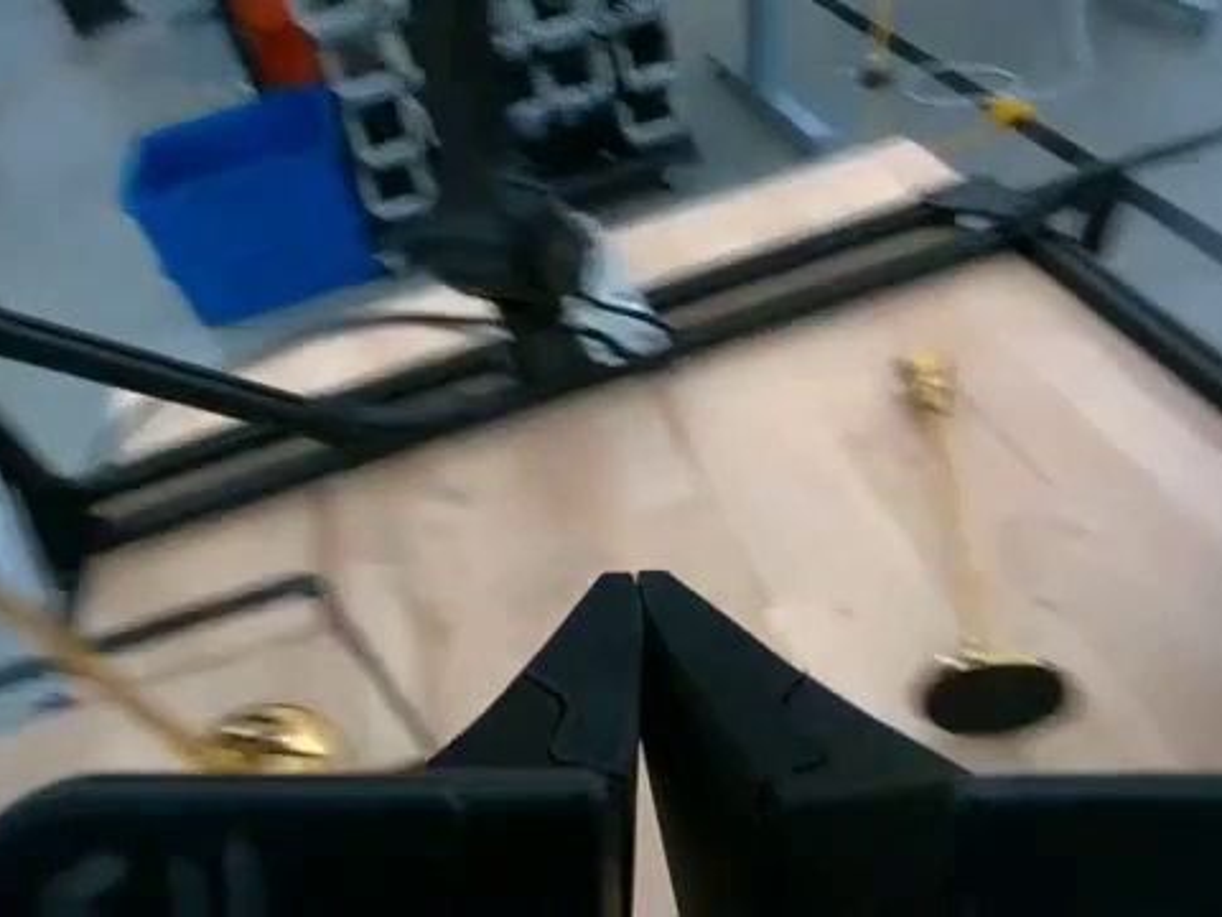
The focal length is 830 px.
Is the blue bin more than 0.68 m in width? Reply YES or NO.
NO.
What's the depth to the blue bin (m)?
1.99
